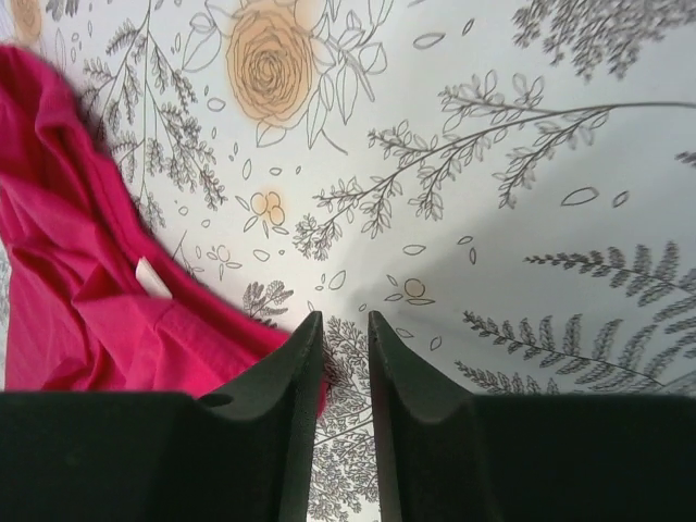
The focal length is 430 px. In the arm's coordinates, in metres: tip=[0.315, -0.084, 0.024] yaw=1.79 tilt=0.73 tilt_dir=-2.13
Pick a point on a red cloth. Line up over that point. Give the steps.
Red cloth: pixel (95, 298)
Spot straight below the gripper: (366, 304)
Error right in the image ≈ -0.153 m
Error up in the image ≈ -0.027 m
Image right, in the arm's axes = (cos(yaw), sin(yaw)) = (cos(1.79), sin(1.79)) = (-0.217, 0.976)
Image up, in the arm's axes = (-sin(yaw), cos(yaw)) = (-0.976, -0.217)
Move = error right * image right + error up * image up = -0.153 * (-0.217, 0.976) + (-0.027) * (-0.976, -0.217) = (0.060, -0.143) m
Target = tip + move = (0.315, -0.084) + (0.060, -0.143) = (0.375, -0.227) m
Length of the move = sqrt(0.060^2 + (-0.143)^2) = 0.155 m
Lined up already (within 0.02 m)? 0.155 >= 0.02, so no
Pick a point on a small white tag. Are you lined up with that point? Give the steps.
Small white tag: pixel (146, 274)
Spot straight below the gripper: (366, 304)
Error right in the image ≈ -0.121 m
Error up in the image ≈ -0.011 m, ignoring height (the point only appears above the landing spot because of the viewpoint)
Image right, in the arm's axes = (cos(yaw), sin(yaw)) = (cos(1.79), sin(1.79)) = (-0.217, 0.976)
Image up, in the arm's axes = (-sin(yaw), cos(yaw)) = (-0.976, -0.217)
Move = error right * image right + error up * image up = -0.121 * (-0.217, 0.976) + (-0.011) * (-0.976, -0.217) = (0.037, -0.116) m
Target = tip + move = (0.315, -0.084) + (0.037, -0.116) = (0.352, -0.200) m
Length of the move = sqrt(0.037^2 + (-0.116)^2) = 0.122 m
Lined up (within 0.02 m)? 0.122 >= 0.02, so no
